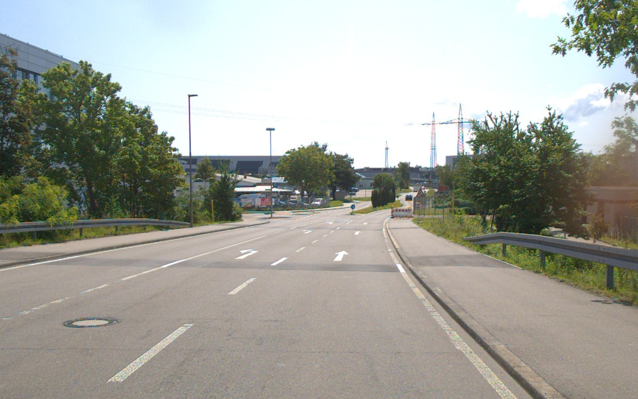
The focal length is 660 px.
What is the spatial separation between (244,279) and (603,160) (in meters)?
8.01

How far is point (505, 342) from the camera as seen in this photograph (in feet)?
23.2

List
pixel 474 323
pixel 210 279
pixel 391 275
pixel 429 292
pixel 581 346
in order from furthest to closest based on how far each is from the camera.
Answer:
pixel 391 275
pixel 210 279
pixel 429 292
pixel 474 323
pixel 581 346

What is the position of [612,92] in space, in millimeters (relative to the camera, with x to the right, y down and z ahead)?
(5893, -2048, 13125)

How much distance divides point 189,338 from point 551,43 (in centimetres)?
882

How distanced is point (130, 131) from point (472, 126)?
2048 cm

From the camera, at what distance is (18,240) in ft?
76.5

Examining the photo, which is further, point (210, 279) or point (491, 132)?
point (491, 132)

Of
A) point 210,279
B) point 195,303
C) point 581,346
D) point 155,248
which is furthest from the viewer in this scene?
point 155,248

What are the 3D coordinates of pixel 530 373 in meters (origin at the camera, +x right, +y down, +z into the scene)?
(1.89, 1.48, 5.83)

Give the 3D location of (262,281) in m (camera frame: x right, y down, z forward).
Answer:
(-1.18, 1.63, 13.76)

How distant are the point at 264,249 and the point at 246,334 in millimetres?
15922

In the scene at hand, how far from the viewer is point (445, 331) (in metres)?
8.26

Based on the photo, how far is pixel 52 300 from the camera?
1071 cm

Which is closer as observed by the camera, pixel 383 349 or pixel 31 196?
pixel 383 349

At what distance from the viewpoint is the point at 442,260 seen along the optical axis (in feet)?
58.3

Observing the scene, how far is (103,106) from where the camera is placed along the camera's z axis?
34.8m

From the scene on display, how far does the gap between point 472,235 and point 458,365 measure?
19.9 metres

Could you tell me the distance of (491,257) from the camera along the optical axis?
1828cm

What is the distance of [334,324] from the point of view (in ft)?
28.2

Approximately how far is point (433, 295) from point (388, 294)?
0.80 m

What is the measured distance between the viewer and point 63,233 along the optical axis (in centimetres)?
2750

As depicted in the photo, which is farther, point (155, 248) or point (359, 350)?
point (155, 248)
